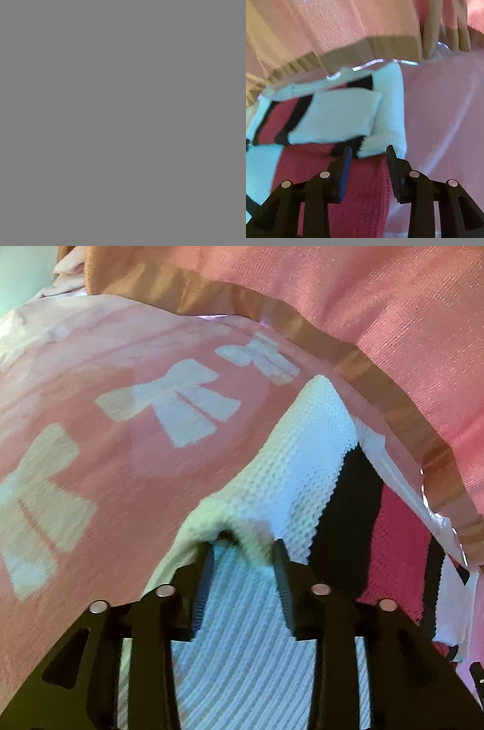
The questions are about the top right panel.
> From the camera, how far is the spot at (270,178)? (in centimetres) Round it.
Maybe 21 centimetres.
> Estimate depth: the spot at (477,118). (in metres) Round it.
Maybe 0.15 metres.
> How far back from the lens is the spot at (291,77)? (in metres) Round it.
It's about 0.39 metres away.
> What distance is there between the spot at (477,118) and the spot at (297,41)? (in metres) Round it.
Around 0.45 metres.
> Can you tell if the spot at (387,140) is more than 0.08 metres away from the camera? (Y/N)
Y
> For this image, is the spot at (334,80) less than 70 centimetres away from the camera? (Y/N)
Y
